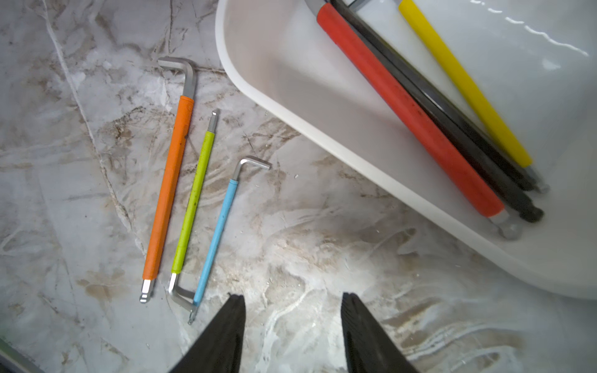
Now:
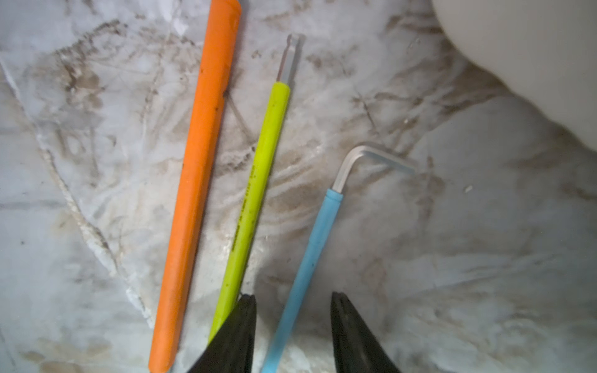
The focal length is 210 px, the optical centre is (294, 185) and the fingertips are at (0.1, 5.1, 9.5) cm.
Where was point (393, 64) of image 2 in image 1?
[259, 120]
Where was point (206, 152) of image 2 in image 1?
[176, 165]
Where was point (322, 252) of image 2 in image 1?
[230, 212]
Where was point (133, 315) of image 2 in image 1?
[137, 254]
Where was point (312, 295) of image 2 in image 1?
[226, 236]
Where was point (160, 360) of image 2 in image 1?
[148, 279]
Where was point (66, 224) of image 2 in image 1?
[108, 205]
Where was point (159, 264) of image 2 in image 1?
[152, 224]
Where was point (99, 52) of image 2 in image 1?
[132, 120]
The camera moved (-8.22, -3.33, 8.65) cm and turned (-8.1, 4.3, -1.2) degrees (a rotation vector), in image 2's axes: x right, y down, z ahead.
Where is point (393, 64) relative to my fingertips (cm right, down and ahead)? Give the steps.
In image 1: (259, 120)
Lens distortion: small
Without the rotation = (259, 120) rotated by (8.1, -4.3, 1.2) degrees = (242, 83)
Shift in x = 242 − 393 = -151 px
Pixels from centre = 242 − 294 = -52 px
Depth = (focal length × move right − pixels from centre × move ahead) / shift = (210 × (-8.22) − (-52) × 8.65) / (-151) = (-1726.2 − (-449.8)) / (-151) = -1276.4 / (-151) = 8.5 cm
Right of the camera ≈ 4.0 cm
Down from the camera ≈ -4.6 cm
From the fingertips = (right, down, depth) − fingertips = (4.0, -4.6, 8.5) − (0.1, 5.1, 9.5) = (3.9, -9.7, -1.0) cm
Would closing now pinch that exact spot? no
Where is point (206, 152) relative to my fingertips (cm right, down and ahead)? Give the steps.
In image 1: (176, 165)
Lens distortion: small
Without the rotation = (176, 165) rotated by (8.1, -4.3, 1.2) degrees = (152, 130)
Shift in x = 152 − 206 = -54 px
Pixels from centre = 152 − 294 = -142 px
Depth = (focal length × move right − pixels from centre × move ahead) / shift = (210 × (-8.22) − (-142) × 8.65) / (-54) = (-1726.2 − (-1228.3)) / (-54) = -497.9 / (-54) = 9.2 cm
Right of the camera ≈ -3.9 cm
Down from the camera ≈ -1.3 cm
From the fingertips = (right, down, depth) − fingertips = (-3.9, -1.3, 9.2) − (0.1, 5.1, 9.5) = (-4.0, -6.4, -0.3) cm
Would closing now pinch that exact spot? no
